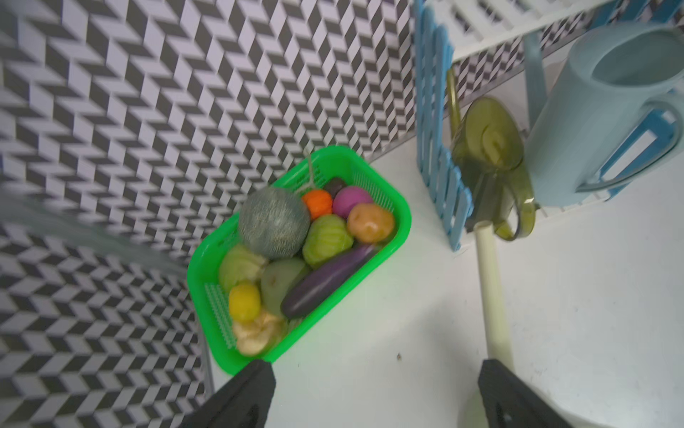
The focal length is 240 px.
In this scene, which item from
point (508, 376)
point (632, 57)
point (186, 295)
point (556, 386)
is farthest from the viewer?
point (186, 295)

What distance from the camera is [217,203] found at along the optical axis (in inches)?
20.00

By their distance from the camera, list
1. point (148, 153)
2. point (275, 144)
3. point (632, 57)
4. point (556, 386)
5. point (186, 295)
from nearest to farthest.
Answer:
1. point (632, 57)
2. point (556, 386)
3. point (148, 153)
4. point (275, 144)
5. point (186, 295)

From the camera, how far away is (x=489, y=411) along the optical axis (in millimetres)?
81

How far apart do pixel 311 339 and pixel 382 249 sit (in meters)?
0.212

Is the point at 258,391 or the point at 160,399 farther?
the point at 160,399

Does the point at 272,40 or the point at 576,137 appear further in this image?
the point at 272,40

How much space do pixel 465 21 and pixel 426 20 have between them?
0.143 ft

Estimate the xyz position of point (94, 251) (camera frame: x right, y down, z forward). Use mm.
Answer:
(-436, 52, 405)

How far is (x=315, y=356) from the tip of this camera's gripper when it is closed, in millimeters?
375

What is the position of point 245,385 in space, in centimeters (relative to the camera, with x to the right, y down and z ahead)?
(-3.2, 4.8, 7.3)

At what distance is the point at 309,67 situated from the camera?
1.339ft

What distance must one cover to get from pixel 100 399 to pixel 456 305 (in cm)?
53.4

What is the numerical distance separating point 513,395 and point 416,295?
14.52 inches

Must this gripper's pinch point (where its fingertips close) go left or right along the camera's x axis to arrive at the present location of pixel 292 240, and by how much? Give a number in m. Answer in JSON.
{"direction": "left", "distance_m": 0.100}

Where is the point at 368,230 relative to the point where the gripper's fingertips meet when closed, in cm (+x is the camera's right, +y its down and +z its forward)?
(2.8, -3.2, 28.9)

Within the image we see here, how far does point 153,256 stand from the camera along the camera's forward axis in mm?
491

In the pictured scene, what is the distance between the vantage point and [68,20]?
0.257 meters

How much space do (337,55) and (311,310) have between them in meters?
0.397

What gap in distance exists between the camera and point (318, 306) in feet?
1.146

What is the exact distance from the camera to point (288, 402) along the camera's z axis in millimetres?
400

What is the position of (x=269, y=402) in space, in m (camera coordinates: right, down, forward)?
(-0.031, 0.065, 0.090)

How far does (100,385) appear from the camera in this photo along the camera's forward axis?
0.333 meters

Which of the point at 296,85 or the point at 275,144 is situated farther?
the point at 275,144

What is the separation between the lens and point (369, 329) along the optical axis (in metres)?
0.418

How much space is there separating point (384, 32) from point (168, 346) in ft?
2.187

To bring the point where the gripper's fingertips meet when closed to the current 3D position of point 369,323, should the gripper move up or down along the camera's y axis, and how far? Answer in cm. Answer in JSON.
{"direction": "down", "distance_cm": 12.2}
